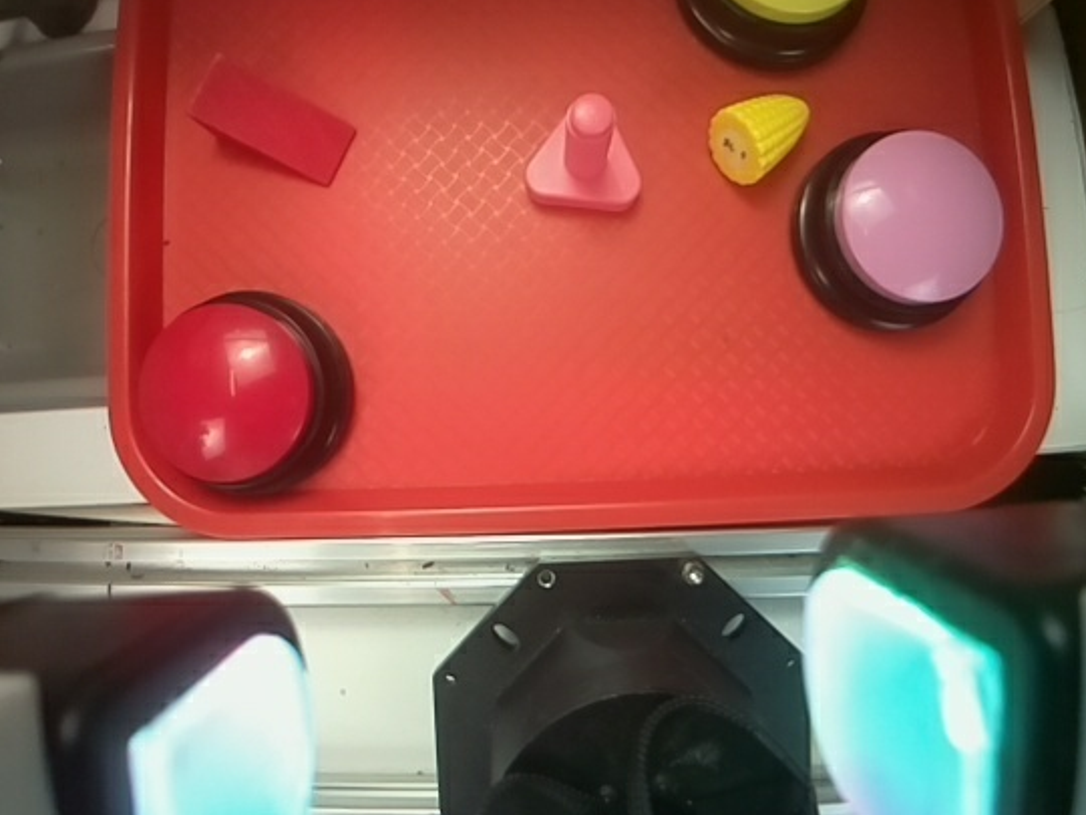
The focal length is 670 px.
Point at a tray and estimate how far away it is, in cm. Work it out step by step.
Location: (558, 403)
Edges: (111, 218), (1040, 218)
Span in the image = 1040 - 111 = 929 px
Actual span ≈ 41.4 cm
Distance from the camera = focal length × actual span / span in the image = 670 × 41.4 / 929 = 29.9 cm
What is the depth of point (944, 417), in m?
0.295
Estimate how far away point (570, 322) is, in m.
0.294
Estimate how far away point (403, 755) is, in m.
0.287
